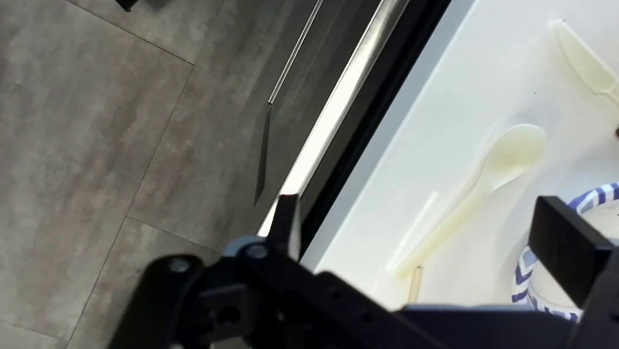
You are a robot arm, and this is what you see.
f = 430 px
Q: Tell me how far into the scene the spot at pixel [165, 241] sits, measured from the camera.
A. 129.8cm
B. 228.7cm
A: A. 129.8cm
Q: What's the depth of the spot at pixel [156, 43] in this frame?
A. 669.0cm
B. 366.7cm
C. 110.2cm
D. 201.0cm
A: C. 110.2cm
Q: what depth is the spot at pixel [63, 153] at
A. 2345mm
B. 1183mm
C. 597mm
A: B. 1183mm
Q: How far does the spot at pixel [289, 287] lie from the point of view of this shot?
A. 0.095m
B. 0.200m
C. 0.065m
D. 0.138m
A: A. 0.095m
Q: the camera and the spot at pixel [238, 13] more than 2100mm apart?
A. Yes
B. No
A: B. No
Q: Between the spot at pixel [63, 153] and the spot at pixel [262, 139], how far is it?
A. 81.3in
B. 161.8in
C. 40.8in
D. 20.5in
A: D. 20.5in
